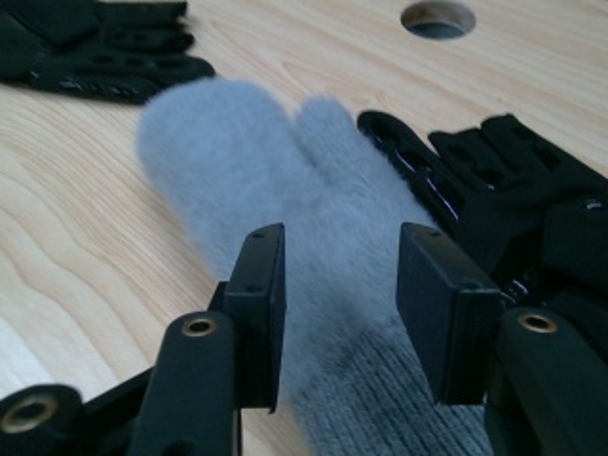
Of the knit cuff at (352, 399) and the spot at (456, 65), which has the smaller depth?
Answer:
The knit cuff at (352, 399).
